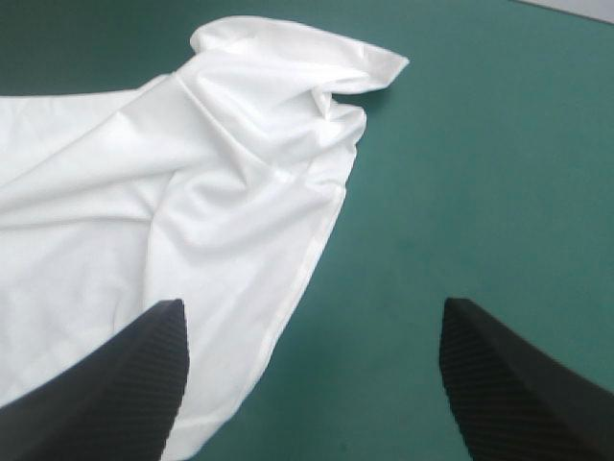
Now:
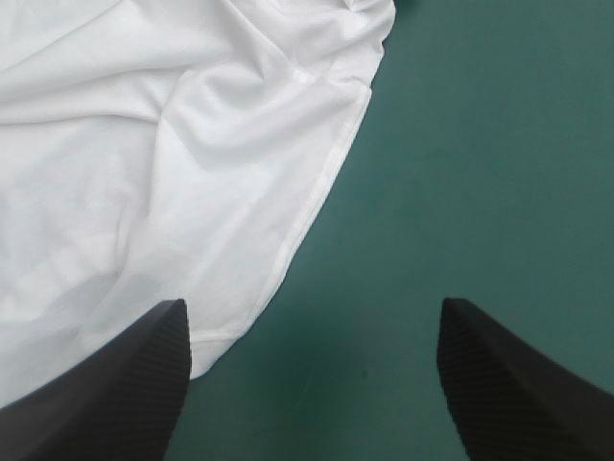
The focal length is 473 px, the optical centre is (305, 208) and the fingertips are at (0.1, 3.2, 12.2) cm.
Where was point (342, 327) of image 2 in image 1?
[322, 407]
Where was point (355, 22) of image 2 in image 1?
[330, 130]
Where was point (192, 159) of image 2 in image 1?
[181, 257]
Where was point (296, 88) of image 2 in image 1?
[277, 188]
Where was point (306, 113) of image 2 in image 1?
[286, 212]
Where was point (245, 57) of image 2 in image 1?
[229, 165]
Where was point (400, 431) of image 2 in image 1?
out of view
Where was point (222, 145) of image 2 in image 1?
[209, 244]
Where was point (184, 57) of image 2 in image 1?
[173, 164]
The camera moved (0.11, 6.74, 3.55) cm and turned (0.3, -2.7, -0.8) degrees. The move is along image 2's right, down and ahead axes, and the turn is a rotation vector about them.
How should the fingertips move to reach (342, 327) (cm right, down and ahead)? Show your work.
Match in image 1: (322, 407)
Lens distortion: small
Without the rotation = (322, 407) rotated by (-0.3, 2.7, 0.8) degrees = (342, 411)
Parallax in y = 411 - 327 = 84 px
Pixels from centre = 411 - 208 = 203 px
Depth = (focal length · move down - pixels from centre · move ahead) / parallax = (473 · 6.74 - 203 · 3.55) / 84 = (3188.02 - 720.65) / 84 = 2467.37 / 84 = 29.4 cm
Right of the camera = (x - centre x) · depth / focal length = (342 - 305) · 29.4 / 473 = 2.3 cm
Down from the camera = (y - centre y) · depth / focal length = (327 - 208) · 29.4 / 473 = 7.4 cm
Offset = (right, down, depth) - fingertips = (2.3, 7.4, 29.4) - (0.1, 3.2, 12.2) = (2.2, 4.2, 17.2) cm
Would closing now pinch that exact spot? no
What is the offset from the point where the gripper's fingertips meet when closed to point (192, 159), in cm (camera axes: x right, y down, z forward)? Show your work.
Match in image 1: (181, 257)
Lens distortion: small
Without the rotation = (181, 257) rotated by (-0.3, 2.7, 0.8) degrees = (204, 257)
Parallax in y = 257 - 159 = 98 px
Pixels from centre = 257 - 208 = 49 px
Depth = (focal length · move down - pixels from centre · move ahead) / parallax = (473 · 6.74 - 49 · 3.55) / 98 = (3188.02 - 173.95) / 98 = 3014.07 / 98 = 30.8 cm
Right of the camera = (x - centre x) · depth / focal length = (192 - 305) · 30.8 / 473 = -7.4 cm
Down from the camera = (y - centre y) · depth / focal length = (159 - 208) · 30.8 / 473 = -3.2 cm
Offset = (right, down, depth) - fingertips = (-7.4, -3.2, 30.8) - (0.1, 3.2, 12.2) = (-7.5, -6.4, 18.6) cm
Would closing now pinch that exact spot? no
